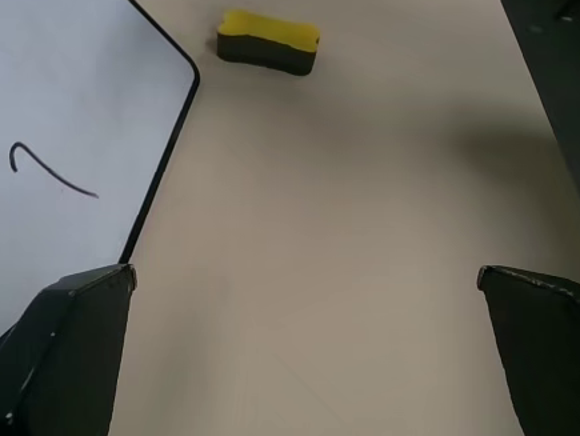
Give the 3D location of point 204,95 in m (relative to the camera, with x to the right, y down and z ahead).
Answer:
(-0.051, -0.073, 0.319)

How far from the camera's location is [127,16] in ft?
1.00

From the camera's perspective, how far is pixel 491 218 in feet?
0.96

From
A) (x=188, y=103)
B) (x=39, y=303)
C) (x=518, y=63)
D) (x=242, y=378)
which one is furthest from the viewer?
(x=518, y=63)

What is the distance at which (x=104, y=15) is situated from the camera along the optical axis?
0.946ft

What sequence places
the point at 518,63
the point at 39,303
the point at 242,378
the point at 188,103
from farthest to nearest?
the point at 518,63
the point at 188,103
the point at 242,378
the point at 39,303

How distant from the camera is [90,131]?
0.837 feet

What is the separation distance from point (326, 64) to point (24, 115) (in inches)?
7.92

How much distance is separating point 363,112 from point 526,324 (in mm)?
259

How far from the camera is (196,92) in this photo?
1.049 ft

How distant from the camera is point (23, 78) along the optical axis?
0.749ft

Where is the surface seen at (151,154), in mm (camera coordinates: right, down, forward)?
(-75, -34, 283)

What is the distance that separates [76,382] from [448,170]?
0.28 metres

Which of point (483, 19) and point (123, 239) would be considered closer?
point (123, 239)

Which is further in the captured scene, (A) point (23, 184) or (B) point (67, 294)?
(A) point (23, 184)

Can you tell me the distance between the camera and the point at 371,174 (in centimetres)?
30.0

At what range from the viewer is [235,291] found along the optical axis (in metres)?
0.24

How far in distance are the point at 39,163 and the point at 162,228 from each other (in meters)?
0.06

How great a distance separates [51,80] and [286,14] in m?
0.20

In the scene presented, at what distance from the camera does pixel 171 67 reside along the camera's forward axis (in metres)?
0.32

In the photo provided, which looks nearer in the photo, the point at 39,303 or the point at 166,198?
the point at 39,303

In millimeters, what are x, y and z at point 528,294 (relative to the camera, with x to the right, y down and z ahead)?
(39, 13, 87)

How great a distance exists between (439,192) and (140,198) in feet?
0.53
